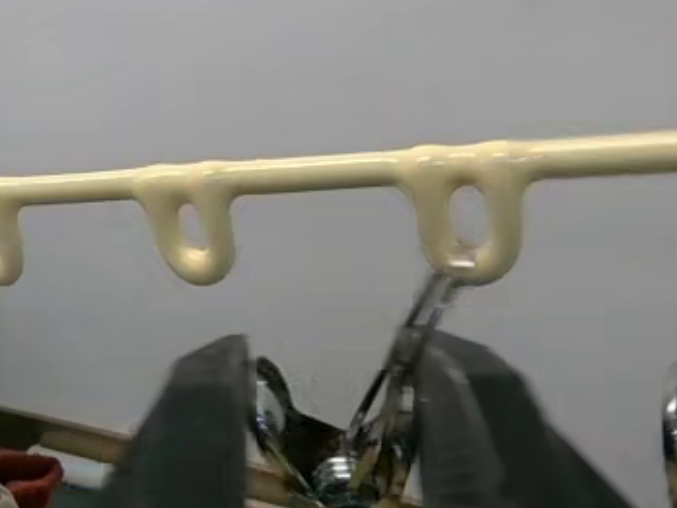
In this photo, of the spot at x=205, y=413 and the spot at x=487, y=152, the one closer to the camera is the spot at x=205, y=413.
Measured from the camera, the spot at x=249, y=398 is 9 cm away.
From the look of it, the spot at x=391, y=366 is 11 cm from the camera.
The direct distance between the spot at x=391, y=366 and the spot at x=487, y=152 works out to 3 cm.
